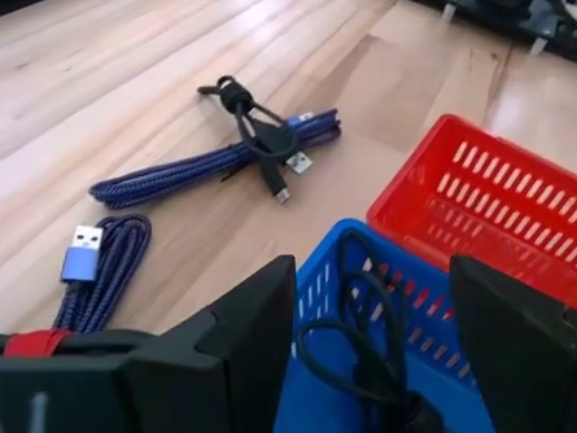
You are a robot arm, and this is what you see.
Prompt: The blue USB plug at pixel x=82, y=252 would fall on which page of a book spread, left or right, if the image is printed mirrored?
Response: right

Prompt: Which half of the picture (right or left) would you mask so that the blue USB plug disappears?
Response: left

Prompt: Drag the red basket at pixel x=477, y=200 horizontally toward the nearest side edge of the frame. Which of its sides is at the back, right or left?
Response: left

